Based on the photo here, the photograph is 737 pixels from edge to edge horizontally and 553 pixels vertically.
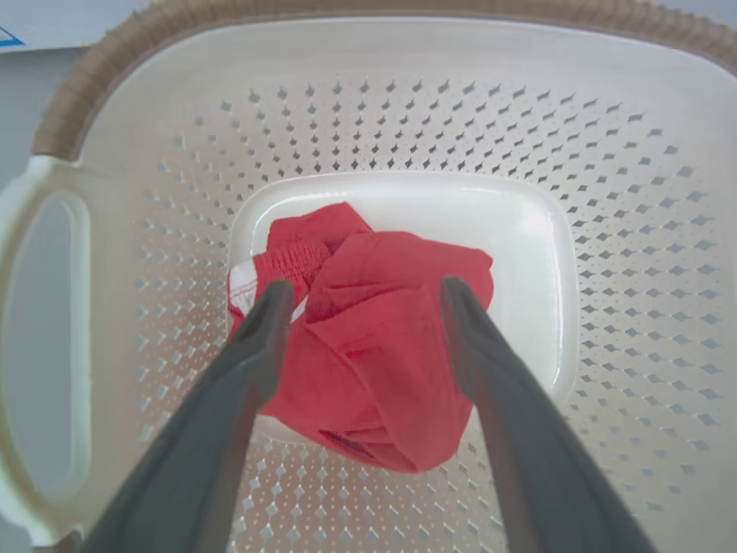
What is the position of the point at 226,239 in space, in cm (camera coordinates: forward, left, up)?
(23.7, 8.8, 2.3)

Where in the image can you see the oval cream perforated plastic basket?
(425, 123)

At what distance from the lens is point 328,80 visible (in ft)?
0.591

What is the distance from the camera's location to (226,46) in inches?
5.77

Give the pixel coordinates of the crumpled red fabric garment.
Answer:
(378, 362)

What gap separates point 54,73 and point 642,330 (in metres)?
0.468

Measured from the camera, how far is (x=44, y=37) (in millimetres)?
242

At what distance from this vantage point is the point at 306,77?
0.176 m

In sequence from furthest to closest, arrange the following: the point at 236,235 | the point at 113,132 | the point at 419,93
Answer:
the point at 236,235, the point at 419,93, the point at 113,132

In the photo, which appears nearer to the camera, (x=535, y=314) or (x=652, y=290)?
(x=652, y=290)

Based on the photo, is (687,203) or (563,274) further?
(563,274)

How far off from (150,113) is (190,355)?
0.114 m

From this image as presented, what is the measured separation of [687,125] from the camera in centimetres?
18.0

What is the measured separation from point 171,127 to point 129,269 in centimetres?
6.2

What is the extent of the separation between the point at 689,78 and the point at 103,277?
0.844 feet

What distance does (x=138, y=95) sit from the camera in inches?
5.39

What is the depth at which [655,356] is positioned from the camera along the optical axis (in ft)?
0.762

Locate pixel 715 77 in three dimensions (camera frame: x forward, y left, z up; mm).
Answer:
(155, -152, 88)

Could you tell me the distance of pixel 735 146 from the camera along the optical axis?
172 millimetres
